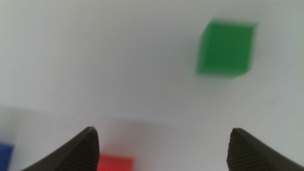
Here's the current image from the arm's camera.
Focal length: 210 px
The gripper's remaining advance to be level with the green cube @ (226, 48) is 13.3 centimetres.
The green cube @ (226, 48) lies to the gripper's right.
